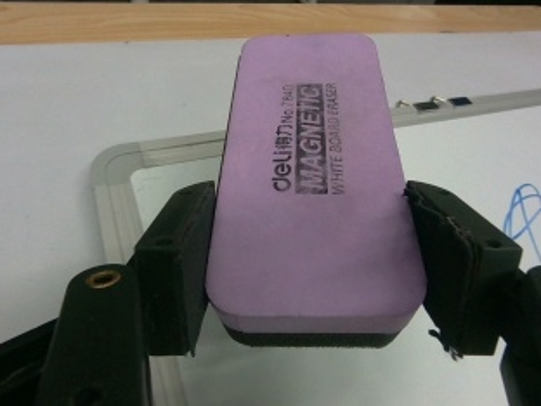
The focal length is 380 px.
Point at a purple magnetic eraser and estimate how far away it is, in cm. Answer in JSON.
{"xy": [316, 271], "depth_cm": 7.9}
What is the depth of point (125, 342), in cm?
5.2
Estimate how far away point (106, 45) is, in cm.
25.6
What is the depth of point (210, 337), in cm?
14.1
